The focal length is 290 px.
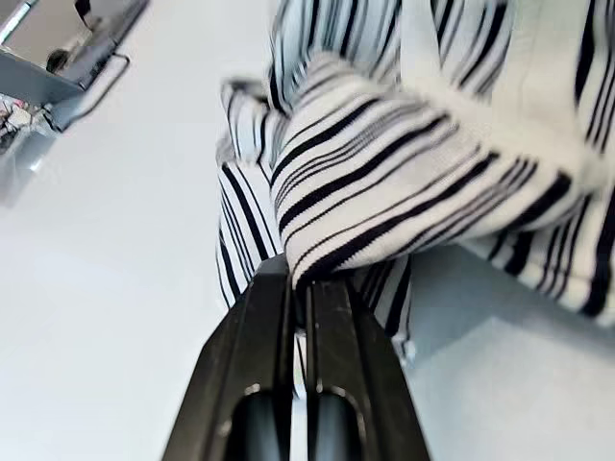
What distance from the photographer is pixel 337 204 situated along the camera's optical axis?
87 millimetres

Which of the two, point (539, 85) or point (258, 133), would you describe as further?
point (258, 133)

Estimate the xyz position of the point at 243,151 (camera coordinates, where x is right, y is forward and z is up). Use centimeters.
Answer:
(-3.7, 16.4, 5.4)

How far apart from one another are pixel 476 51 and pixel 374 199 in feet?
0.306

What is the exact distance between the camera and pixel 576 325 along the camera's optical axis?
0.275ft

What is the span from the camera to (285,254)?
86 mm

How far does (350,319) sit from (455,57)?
0.126 metres

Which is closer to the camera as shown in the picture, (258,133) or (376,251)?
(376,251)

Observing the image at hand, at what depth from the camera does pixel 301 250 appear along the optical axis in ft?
0.262

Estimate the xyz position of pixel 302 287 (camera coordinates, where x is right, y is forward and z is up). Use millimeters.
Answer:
(-2, 74, -11)

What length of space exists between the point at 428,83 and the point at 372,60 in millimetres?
38

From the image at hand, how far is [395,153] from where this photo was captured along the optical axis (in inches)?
3.59

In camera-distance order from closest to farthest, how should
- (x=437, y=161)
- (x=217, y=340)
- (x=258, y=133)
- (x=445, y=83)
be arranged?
1. (x=217, y=340)
2. (x=437, y=161)
3. (x=445, y=83)
4. (x=258, y=133)

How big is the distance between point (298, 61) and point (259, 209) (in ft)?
0.256

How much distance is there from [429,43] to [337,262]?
11.8cm

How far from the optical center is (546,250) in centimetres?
8.5

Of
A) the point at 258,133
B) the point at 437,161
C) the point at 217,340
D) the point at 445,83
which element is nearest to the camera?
the point at 217,340

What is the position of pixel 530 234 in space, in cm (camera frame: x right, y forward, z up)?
(6.4, 8.5, 0.3)

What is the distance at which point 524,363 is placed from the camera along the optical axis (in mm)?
86

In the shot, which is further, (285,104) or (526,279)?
(285,104)

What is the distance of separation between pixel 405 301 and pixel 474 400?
35 millimetres

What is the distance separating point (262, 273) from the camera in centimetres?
7.6

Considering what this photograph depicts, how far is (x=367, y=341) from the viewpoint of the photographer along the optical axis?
0.198 ft
